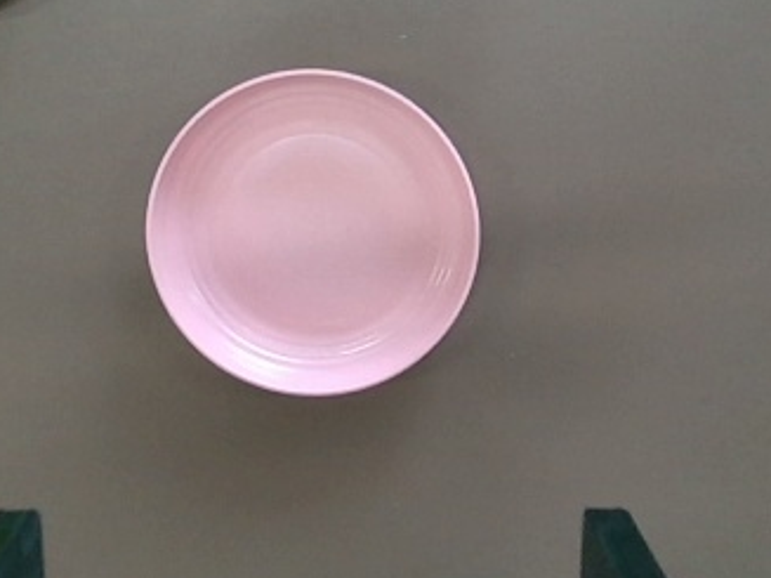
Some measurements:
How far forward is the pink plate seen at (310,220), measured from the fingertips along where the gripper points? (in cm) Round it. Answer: 40
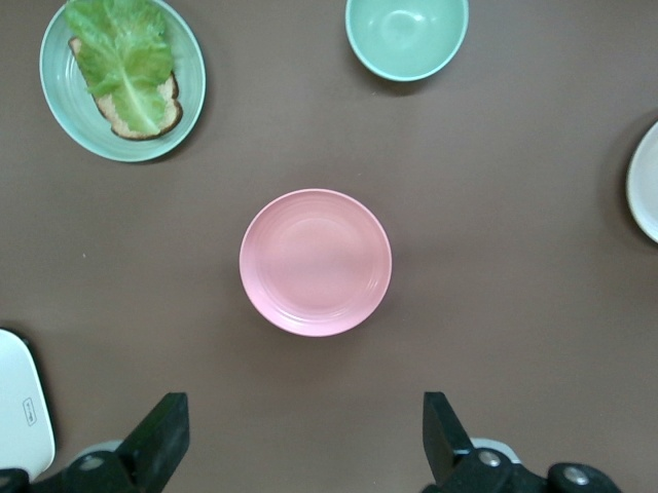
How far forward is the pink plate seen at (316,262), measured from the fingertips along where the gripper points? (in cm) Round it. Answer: 38
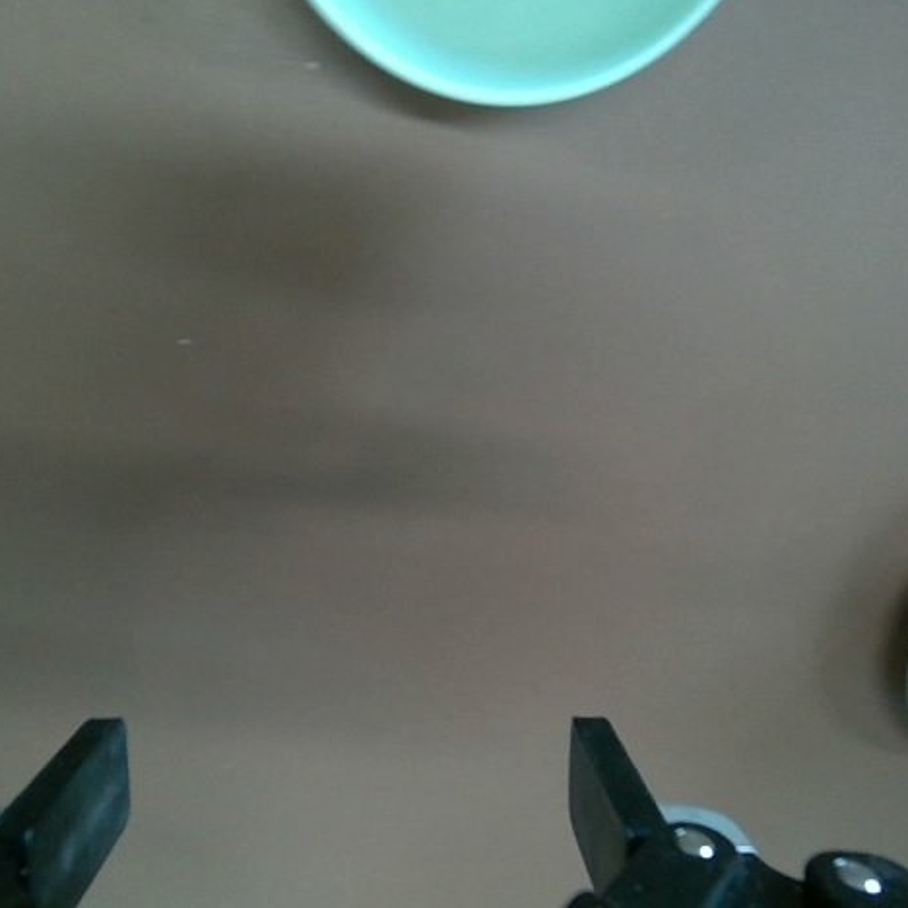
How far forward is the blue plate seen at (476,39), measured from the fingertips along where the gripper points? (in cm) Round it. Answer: 8
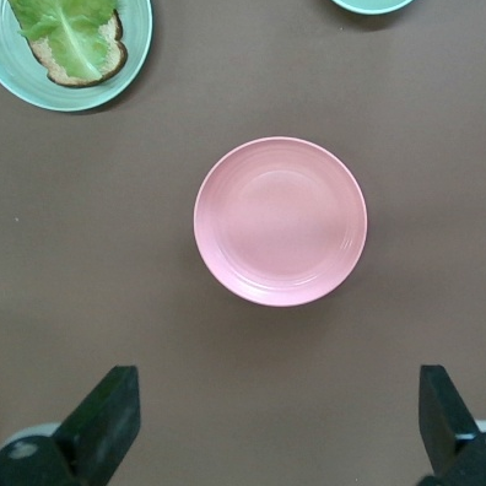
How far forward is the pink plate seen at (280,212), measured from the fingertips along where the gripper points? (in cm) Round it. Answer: 40
